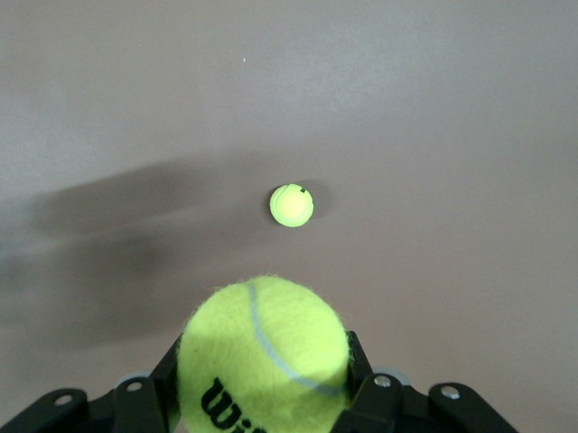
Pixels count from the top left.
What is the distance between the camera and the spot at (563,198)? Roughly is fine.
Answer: 59cm from the camera.
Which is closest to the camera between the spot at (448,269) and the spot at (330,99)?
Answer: It's the spot at (330,99).
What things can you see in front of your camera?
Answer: Two tennis balls, gripper fingers and a plain grey floor
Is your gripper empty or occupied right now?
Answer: Occupied
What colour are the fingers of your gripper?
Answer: Your gripper's fingers are black.
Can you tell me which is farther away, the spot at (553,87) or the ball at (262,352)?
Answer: the spot at (553,87)
